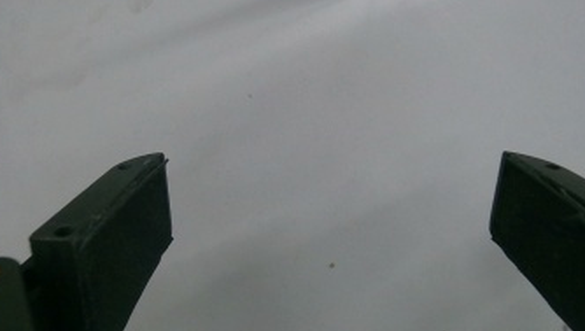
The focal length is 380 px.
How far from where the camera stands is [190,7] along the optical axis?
0.192m

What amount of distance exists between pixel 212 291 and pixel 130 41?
5.13 inches

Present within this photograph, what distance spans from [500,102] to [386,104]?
0.146 ft

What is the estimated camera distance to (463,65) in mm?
160

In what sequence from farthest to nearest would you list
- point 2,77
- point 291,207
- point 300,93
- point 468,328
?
point 2,77
point 300,93
point 291,207
point 468,328

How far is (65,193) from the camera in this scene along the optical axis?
148 mm

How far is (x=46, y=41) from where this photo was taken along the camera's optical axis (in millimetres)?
191

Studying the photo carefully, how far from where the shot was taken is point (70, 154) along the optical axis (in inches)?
6.15

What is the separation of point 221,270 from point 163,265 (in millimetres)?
21

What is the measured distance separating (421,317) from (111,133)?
13.7 centimetres

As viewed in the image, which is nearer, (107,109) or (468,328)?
(468,328)

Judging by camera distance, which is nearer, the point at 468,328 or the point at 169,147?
the point at 468,328

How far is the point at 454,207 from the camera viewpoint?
13.3 centimetres

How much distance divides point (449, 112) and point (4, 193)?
0.180 metres

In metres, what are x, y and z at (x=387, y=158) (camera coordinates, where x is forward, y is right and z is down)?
(0.143, 0.036, -0.003)

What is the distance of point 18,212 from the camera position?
14.6 cm

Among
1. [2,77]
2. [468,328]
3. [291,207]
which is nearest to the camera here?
[468,328]

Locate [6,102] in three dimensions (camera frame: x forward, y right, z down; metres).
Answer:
(0.173, -0.133, -0.029)

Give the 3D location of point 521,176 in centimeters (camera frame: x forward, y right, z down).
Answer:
(8.5, 5.1, 0.2)

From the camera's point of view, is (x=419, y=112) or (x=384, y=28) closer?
(x=419, y=112)

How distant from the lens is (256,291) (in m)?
0.126

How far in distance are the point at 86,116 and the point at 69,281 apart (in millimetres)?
123

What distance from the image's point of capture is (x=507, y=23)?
0.168 meters
